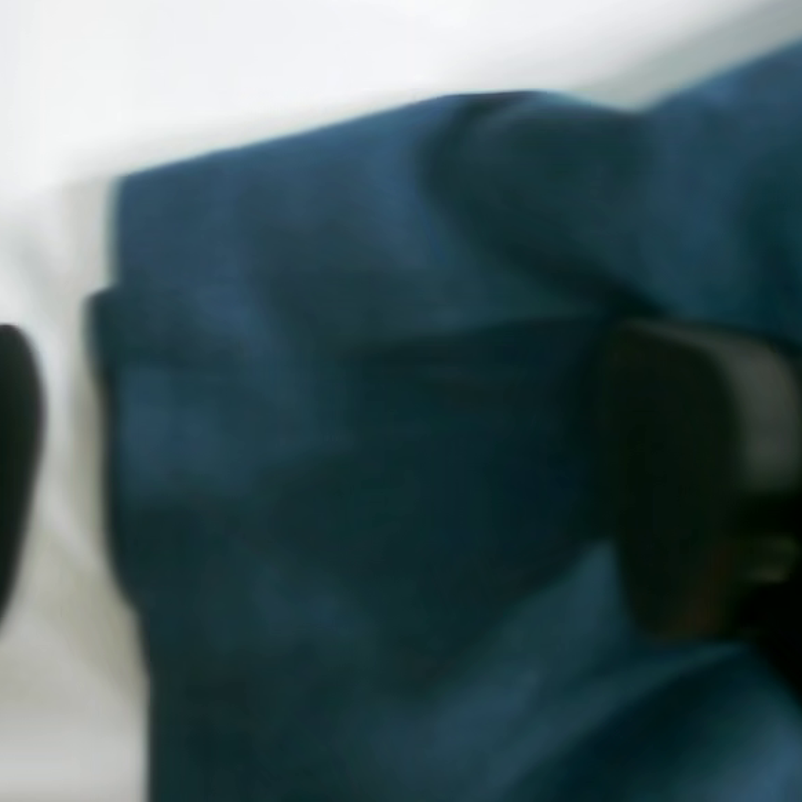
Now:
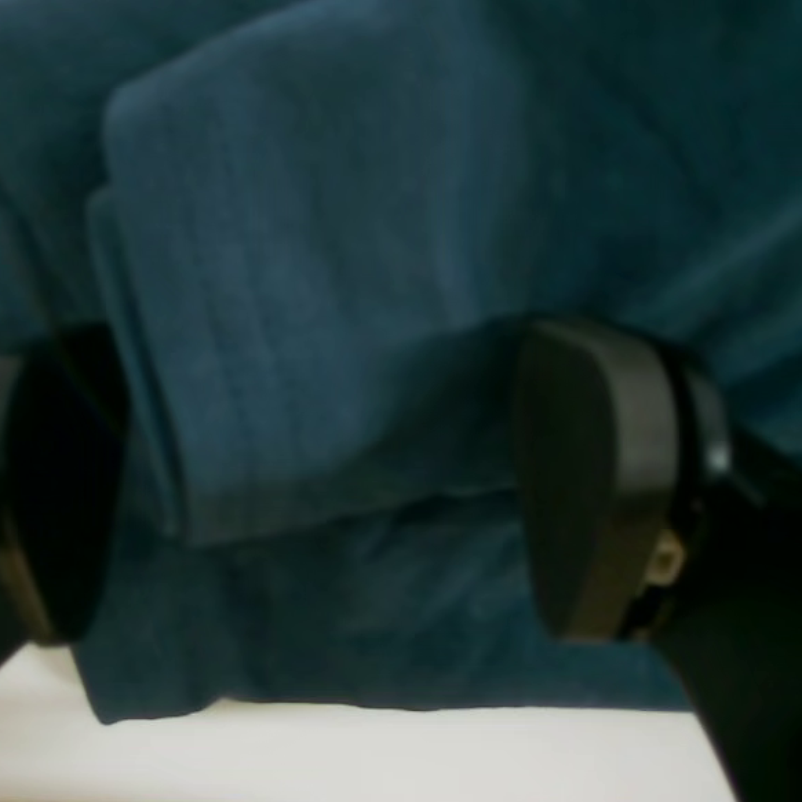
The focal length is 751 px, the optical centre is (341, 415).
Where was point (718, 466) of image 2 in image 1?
on the gripper
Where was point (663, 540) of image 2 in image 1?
on the gripper
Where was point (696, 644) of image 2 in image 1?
on the gripper
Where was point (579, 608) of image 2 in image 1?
on the gripper
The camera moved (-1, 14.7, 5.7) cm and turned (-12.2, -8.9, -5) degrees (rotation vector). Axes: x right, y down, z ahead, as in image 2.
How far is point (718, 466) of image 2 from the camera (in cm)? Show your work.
In image 1: it moves with the camera, so can't triangulate
Depth ≈ 7.5 cm
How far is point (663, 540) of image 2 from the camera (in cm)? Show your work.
In image 1: it moves with the camera, so can't triangulate
Depth ≈ 7.7 cm
